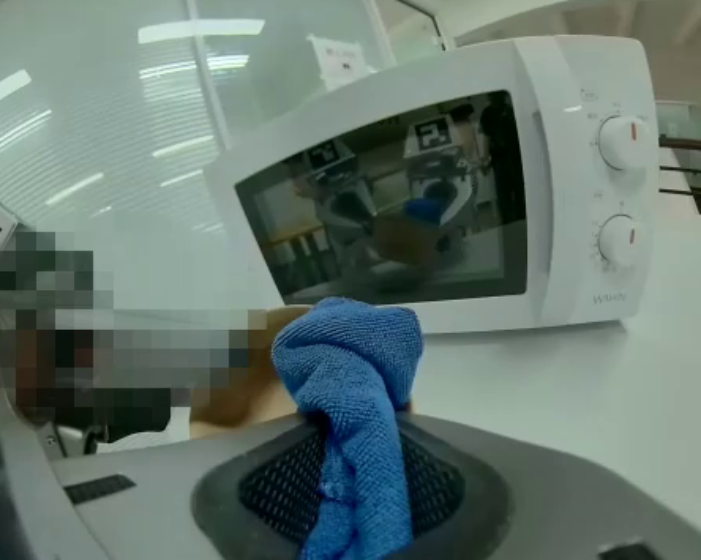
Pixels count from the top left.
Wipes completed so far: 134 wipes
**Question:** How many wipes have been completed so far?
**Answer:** 134 wipes.

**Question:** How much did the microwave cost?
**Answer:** Can't tell from the photo.

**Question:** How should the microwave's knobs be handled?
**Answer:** Grip each knob gently and turn it without pulling or forcing it.

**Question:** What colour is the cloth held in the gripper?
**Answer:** Blue.

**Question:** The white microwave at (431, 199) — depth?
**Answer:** 17.9 cm.

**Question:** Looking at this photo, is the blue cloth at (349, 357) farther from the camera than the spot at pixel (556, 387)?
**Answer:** No.

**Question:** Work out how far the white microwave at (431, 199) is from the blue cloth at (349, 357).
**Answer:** 14.4 cm.

